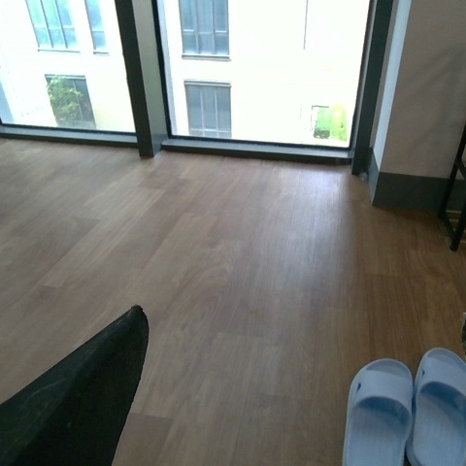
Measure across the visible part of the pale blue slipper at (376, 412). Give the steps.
True size ≈ 9.3 cm
Opposite edges: (348, 410), (411, 416)
Size in the image = √((411 − 348)² + (416 − 410)²) = 63 px
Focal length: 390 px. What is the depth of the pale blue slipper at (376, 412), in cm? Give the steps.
Distance from the camera = focal length × true size ÷ size in the image = 390 × 9.3 ÷ 63 = 57.6 cm
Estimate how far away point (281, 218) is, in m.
1.133
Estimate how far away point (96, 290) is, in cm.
86.4
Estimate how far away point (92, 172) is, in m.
1.411
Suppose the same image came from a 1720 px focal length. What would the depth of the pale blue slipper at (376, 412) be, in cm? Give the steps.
Distance from the camera = focal length × true size ÷ size in the image = 1720 × 9.3 ÷ 63 = 253.9 cm
